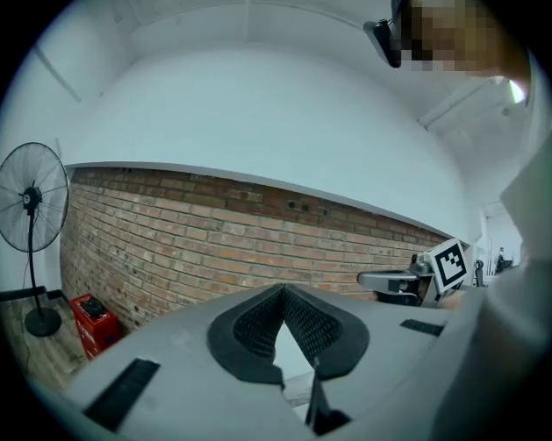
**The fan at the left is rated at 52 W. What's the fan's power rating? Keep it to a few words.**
52 W

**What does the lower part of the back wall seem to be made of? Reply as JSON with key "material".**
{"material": "brick"}

**What's the distance from my viewpoint to the brick wall at pixel (x=217, y=232)?**
23.8 in.

**How far from the camera would you say point (x=238, y=174) is?**
21.2 in.

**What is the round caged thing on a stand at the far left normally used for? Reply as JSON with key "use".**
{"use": "moving air to cool people or a room"}

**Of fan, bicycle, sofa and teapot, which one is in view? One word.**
Fan

